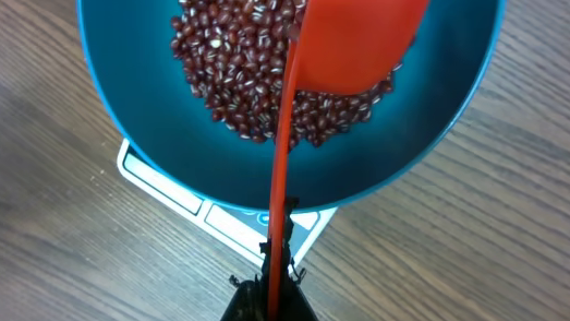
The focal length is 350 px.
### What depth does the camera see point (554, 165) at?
21.9 centimetres.

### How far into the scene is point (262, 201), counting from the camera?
15.4 centimetres.

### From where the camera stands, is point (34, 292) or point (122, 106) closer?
Point (122, 106).

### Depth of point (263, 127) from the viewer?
19.8 centimetres.

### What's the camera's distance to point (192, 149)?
17.8 centimetres.

